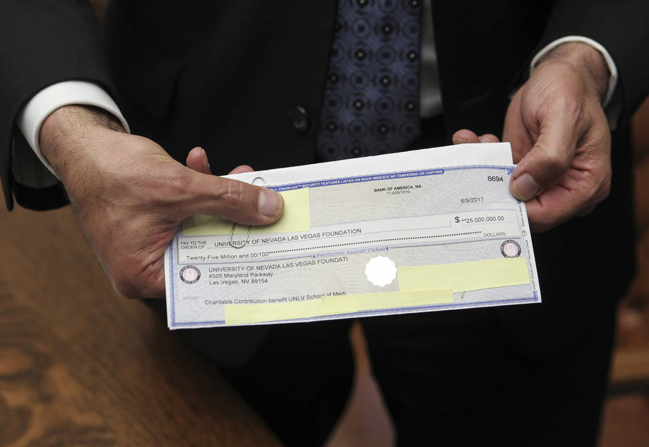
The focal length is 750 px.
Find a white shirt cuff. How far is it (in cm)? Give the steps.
Location: (59, 100)
Endpoints: (18, 126), (104, 91)
Size in pixels = √((104 − 18)² + (126 − 91)²) = 93 px
True size ≈ 5.8 cm
Depth = focal length × true size / size in pixels = 750 × 5.8 / 93 = 46.8 cm
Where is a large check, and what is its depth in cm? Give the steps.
Location: (362, 244)
Endpoints: (167, 278), (526, 215)
Size in pixels = √((526 − 167)² + (278 − 215)²) = 364 px
True size ≈ 21.6 cm
Depth = focal length × true size / size in pixels = 750 × 21.6 / 364 = 44.5 cm
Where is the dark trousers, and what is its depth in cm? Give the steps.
Location: (435, 379)
Endpoints: (224, 372), (604, 385)
Size in pixels = √((604 − 224)² + (385 − 372)²) = 380 px
True size ≈ 32.9 cm
Depth = focal length × true size / size in pixels = 750 × 32.9 / 380 = 64.9 cm
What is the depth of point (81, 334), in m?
0.559
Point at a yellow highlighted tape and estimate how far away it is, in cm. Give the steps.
Location: (331, 306)
Endpoints: (225, 316), (452, 294)
Size in pixels = √((452 − 225)² + (316 − 294)²) = 228 px
True size ≈ 13.4 cm
Depth = focal length × true size / size in pixels = 750 × 13.4 / 228 = 44.1 cm
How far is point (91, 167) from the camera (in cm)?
44.4
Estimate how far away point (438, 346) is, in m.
0.632
